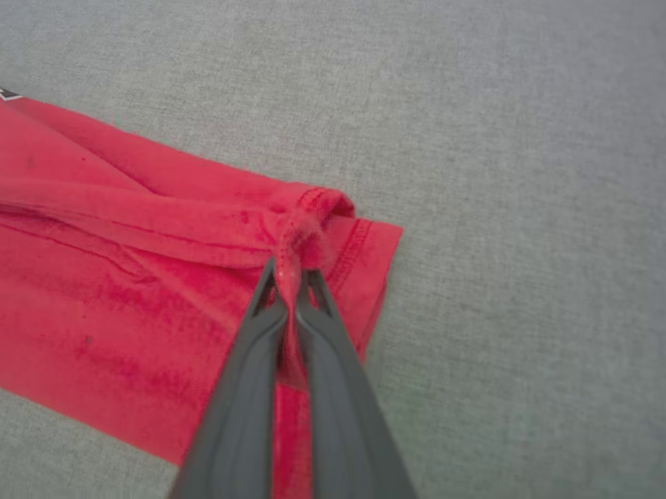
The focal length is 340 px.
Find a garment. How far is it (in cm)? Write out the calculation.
Location: (59, 247)
Opposite edges: (42, 403), (126, 133)
Span in the image = √((126 − 42)² + (403 − 133)²) = 283 px
Actual span ≈ 13.9 cm
Distance from the camera = focal length × actual span / span in the image = 340 × 13.9 / 283 = 16.7 cm
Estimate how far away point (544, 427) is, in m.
0.125
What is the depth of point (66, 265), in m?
0.166
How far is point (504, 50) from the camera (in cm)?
18.8
